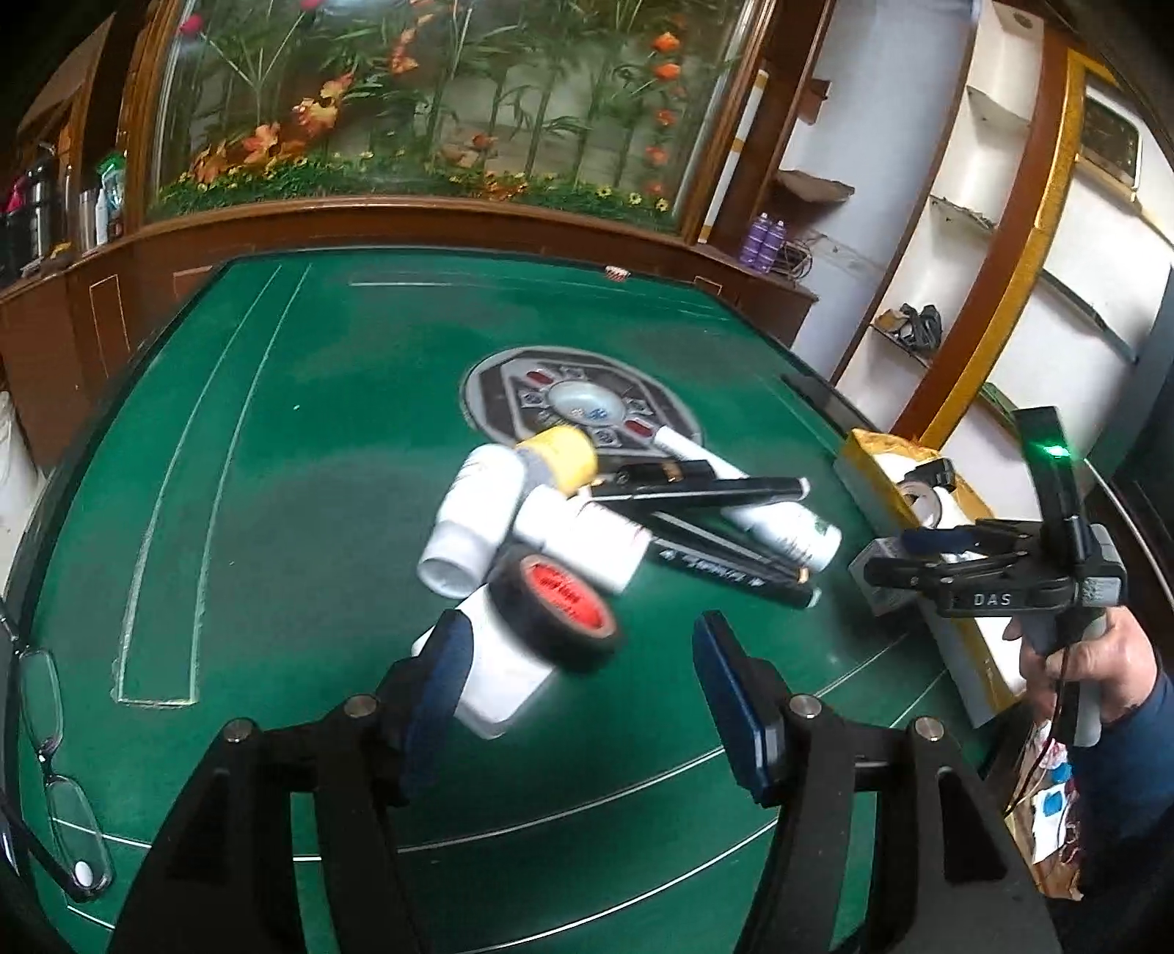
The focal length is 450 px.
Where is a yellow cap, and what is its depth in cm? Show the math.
Pixel: (560, 456)
Opposite edges: (540, 431), (591, 482)
Apparent span = sqrt((591 - 540)**2 + (482 - 431)**2) = 72 px
Real span ~ 3.9 cm
Distance = focal length * real span / apparent span = 450 * 3.9 / 72 = 24.4 cm
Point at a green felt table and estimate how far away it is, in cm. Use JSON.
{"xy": [279, 470], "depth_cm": 21.8}
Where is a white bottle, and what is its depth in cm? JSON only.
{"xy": [499, 674], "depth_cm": 14.9}
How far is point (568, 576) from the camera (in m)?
0.18
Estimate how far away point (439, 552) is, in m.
0.18
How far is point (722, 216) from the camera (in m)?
1.44
